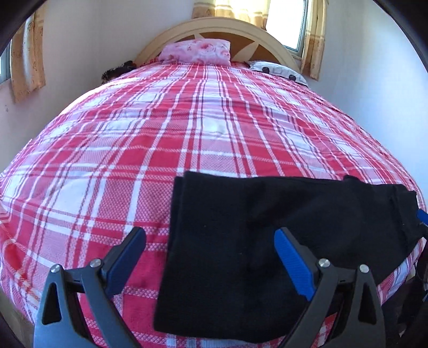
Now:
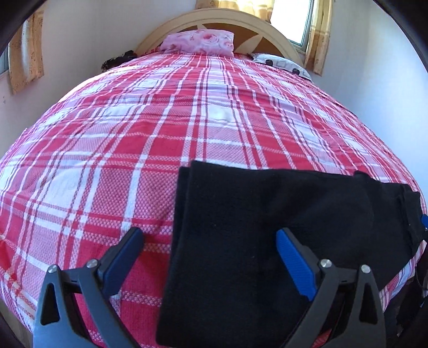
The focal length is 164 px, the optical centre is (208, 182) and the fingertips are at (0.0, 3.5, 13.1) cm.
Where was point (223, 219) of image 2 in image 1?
[214, 223]
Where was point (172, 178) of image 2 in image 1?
[169, 188]
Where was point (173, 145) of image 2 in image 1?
[170, 157]
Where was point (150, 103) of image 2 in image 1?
[149, 118]
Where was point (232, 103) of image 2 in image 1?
[225, 115]
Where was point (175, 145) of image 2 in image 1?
[172, 157]
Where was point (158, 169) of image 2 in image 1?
[157, 180]
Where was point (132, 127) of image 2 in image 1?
[133, 140]
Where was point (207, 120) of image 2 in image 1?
[202, 133]
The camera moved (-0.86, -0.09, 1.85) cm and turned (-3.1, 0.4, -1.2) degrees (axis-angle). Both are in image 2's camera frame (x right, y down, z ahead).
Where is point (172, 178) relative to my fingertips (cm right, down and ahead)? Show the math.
Match in image 1: (169, 188)
Lens distortion: small
With the camera's turn undone = (169, 188) rotated by (3.1, -0.4, 1.2) degrees = (168, 178)
Disparity in x = 168 - 172 = -4 px, too small to triangulate
Depth ≈ 13.8 cm
Right of the camera ≈ -3.2 cm
Down from the camera ≈ -0.3 cm
Offset = (right, down, depth) - fingertips = (-3.2, -0.3, 13.8) - (0.0, 3.5, 13.1) = (-3.2, -3.8, 0.7) cm
Would closing now pinch that exact spot? no
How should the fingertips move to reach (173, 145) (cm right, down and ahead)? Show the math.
Match in image 1: (170, 157)
Lens distortion: small
With the camera's turn undone = (170, 157) rotated by (3.1, -0.4, 1.2) degrees = (169, 147)
Disparity in x = 169 - 173 = -4 px, too small to triangulate
Depth ≈ 16.8 cm
Right of the camera ≈ -3.8 cm
Down from the camera ≈ -3.9 cm
Offset = (right, down, depth) - fingertips = (-3.8, -3.9, 16.8) - (0.0, 3.5, 13.1) = (-3.8, -7.4, 3.7) cm
Would closing now pinch that exact spot? no
